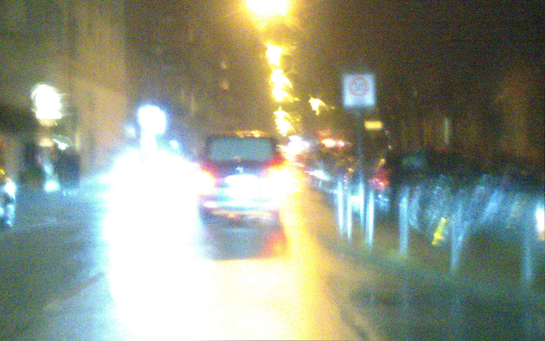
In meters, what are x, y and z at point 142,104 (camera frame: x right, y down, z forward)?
(-7.08, -3.43, 53.55)

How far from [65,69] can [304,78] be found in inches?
768

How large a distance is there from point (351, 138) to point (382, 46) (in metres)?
1.82

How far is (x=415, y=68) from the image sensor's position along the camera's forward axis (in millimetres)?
18309

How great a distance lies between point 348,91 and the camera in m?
18.6

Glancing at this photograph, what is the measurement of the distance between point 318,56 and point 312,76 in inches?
15.8

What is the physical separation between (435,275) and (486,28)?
17.7 metres

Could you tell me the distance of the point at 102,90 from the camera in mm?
46903

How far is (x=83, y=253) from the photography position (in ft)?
47.5

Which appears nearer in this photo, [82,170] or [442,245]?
[442,245]

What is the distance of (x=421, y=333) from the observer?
8.50 metres

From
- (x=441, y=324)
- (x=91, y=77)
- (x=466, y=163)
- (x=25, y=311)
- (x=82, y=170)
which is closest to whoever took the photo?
(x=441, y=324)

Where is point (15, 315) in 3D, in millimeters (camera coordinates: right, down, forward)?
(-2377, 1372, 9072)

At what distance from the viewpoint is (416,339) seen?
8.04 meters

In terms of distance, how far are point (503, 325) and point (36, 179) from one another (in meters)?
27.8

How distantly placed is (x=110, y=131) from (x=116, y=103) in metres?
1.53

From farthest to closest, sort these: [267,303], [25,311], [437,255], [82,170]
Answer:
[82,170], [437,255], [267,303], [25,311]

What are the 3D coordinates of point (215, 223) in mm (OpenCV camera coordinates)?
(-1142, 1150, 19936)

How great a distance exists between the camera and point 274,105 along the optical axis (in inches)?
727

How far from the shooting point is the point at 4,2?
32878mm

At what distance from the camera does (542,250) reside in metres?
12.9

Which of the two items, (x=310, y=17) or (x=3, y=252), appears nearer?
(x=3, y=252)

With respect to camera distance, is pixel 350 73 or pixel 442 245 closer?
pixel 442 245
